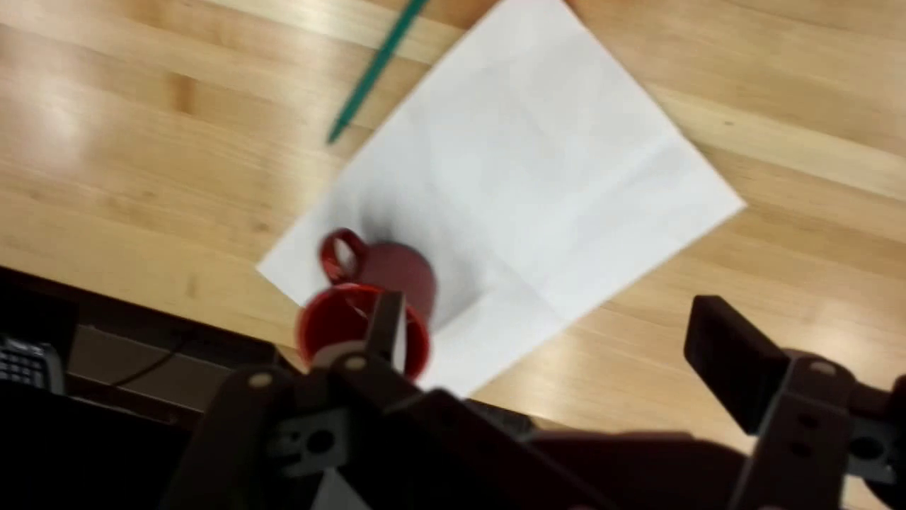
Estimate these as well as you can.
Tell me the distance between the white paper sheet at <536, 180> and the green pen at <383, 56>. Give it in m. Approximately 0.13 m.
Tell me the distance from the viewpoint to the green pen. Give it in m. 0.34 m.
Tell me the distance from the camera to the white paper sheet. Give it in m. That's 0.37 m.
